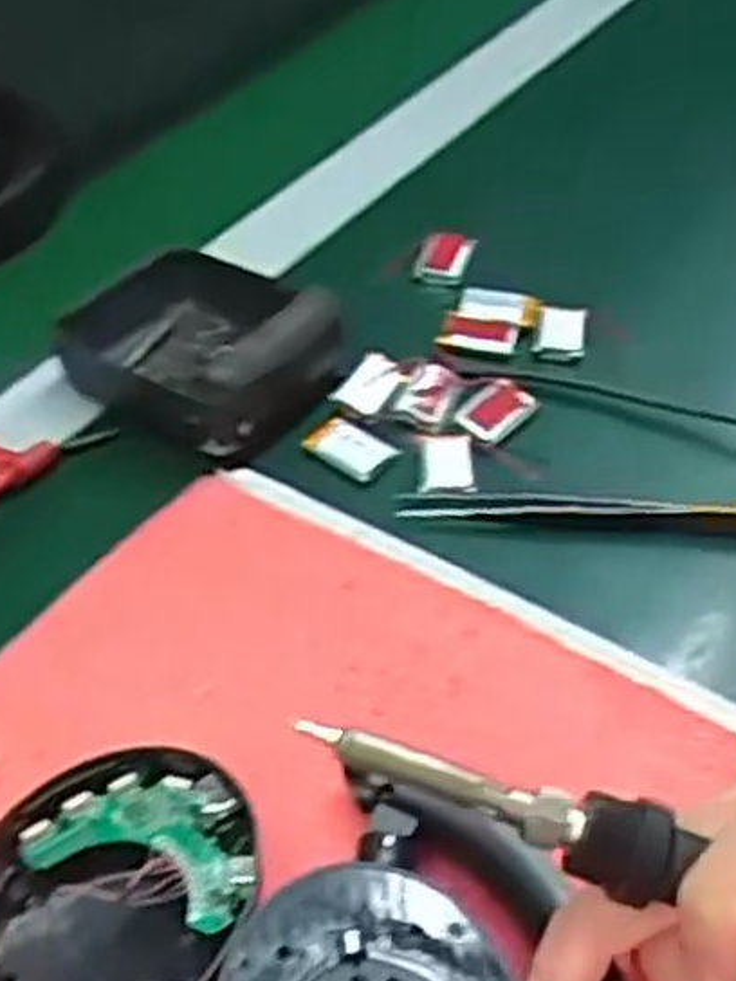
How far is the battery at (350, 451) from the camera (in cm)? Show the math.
Endpoints: (314, 430), (383, 471)
Actual size ≈ 3.1 cm
Size in pixels = √((383 - 314)² + (471 - 430)²) = 80 px
Focal length ≈ 1200 px
Distance from the camera = focal length · actual size / size in pixels = 1200 · 3.1 / 80 = 46.5 cm
